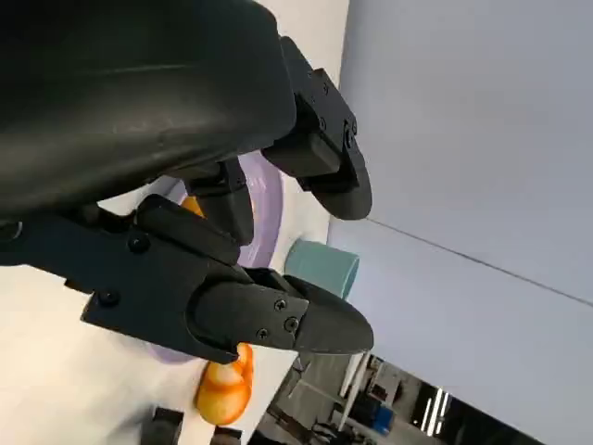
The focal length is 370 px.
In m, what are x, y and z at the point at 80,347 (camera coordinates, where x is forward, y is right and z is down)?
(0.246, -0.151, 0.084)

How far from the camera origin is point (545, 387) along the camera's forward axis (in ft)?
2.072

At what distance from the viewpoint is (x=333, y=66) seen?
480 millimetres

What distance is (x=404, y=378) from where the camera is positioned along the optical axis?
416.3cm

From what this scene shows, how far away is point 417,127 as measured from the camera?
20.02 inches

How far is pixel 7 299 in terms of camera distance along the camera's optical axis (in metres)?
0.190

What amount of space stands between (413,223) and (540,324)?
0.826 feet

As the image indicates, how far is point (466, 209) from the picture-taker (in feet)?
1.756

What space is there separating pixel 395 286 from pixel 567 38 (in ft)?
1.524

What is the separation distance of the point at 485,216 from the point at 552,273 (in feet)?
0.402

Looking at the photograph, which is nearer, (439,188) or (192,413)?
(192,413)

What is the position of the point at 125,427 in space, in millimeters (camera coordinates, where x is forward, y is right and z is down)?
(324, -158, 184)

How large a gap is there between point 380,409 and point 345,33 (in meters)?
4.084

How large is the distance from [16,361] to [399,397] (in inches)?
177.80

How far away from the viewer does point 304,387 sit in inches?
171.71

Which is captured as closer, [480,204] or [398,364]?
[480,204]

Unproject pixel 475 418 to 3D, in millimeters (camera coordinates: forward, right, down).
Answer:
(3596, 1736, 1947)

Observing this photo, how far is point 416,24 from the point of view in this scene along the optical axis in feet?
1.447

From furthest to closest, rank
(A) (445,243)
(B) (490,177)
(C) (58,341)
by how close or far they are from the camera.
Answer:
(A) (445,243) > (B) (490,177) > (C) (58,341)

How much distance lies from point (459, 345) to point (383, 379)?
388.9cm

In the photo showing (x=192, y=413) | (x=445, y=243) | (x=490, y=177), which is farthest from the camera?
(x=445, y=243)

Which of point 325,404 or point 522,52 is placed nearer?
point 522,52

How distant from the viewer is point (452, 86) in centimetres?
45.6
